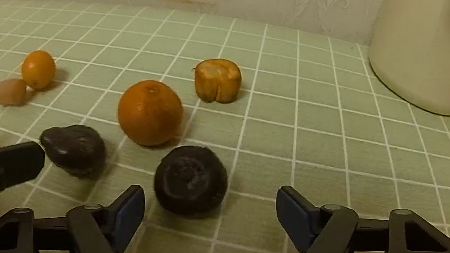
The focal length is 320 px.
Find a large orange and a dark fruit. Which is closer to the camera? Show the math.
Large orange: pixel (149, 112), depth ≈ 19.5 cm
Dark fruit: pixel (189, 187), depth ≈ 16.4 cm
Comparison: 16.4 < 19.5
Closer to the camera: dark fruit
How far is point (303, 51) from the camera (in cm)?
32.8
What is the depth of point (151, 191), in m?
0.186
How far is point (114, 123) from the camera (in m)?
0.228
